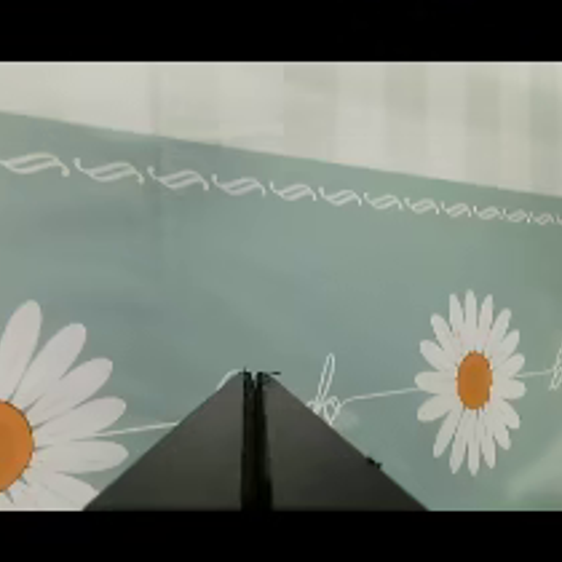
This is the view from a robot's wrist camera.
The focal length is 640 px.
depth from camera for pixel (351, 156)
In inches, please. Number only. 14.8
How long would a straight line from pixel (464, 450) to pixel (351, 156) be, in inches? Number only. 8.2
How far does pixel (196, 301) lie from the point of view of this shot, in inches? Number only. 12.2
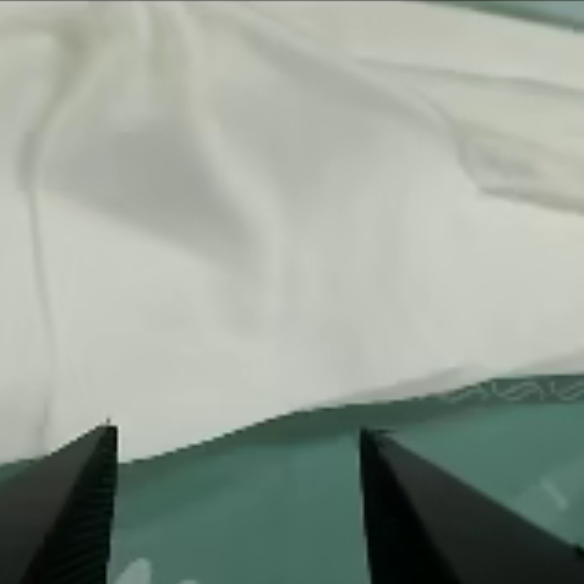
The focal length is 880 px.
depth from camera for pixel (236, 27)
In inches, please. Number only. 12.9
How long would a straight line from pixel (541, 269) to pixel (468, 328) be, in inches? Number only. 2.0
How far does pixel (141, 123) lie from the point of view of this shot, in inches? Number only. 12.1
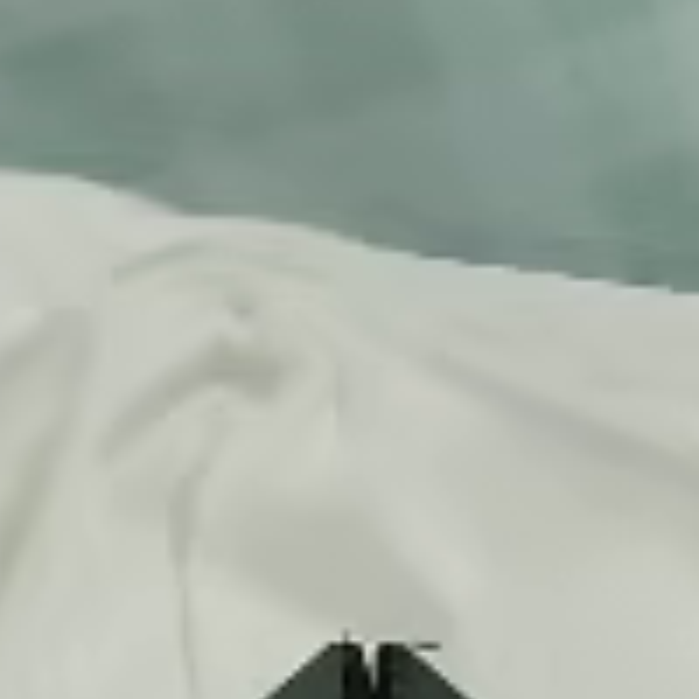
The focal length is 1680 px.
depth from camera for pixel (653, 401)
In inches, please. Number only. 18.9
How long would a straight line from pixel (618, 387) to pixel (653, 401) be, in inches? Number only. 0.5
How far does pixel (478, 199) lie from the point of view of this shot, in inches? Number only. 18.1
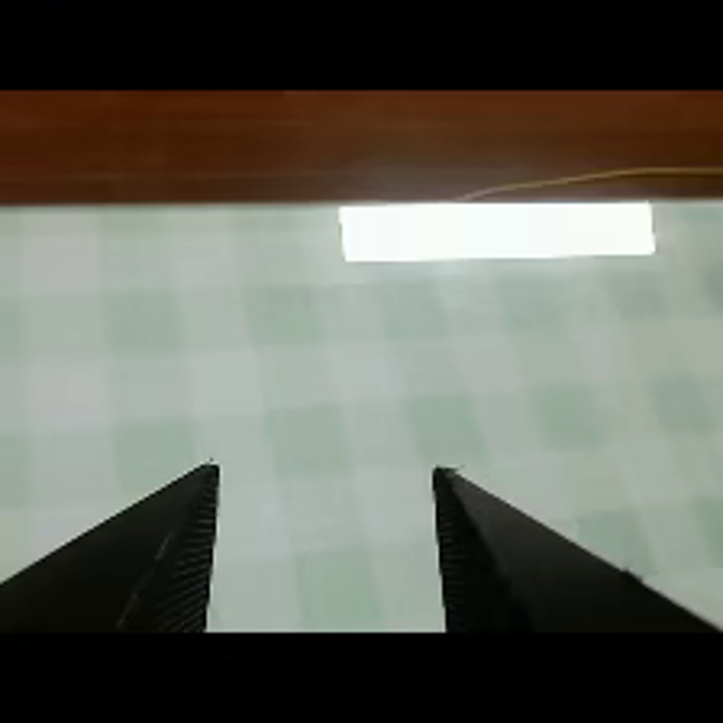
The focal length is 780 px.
depth from camera for pixel (385, 282)
In inches, please. Number only. 17.7
How long would a straight line from pixel (46, 408) to pixel (98, 482) be, in inches? Number only. 1.8
How far does pixel (46, 408) lie from the point of view of this shot, in inches? Number only. 14.7
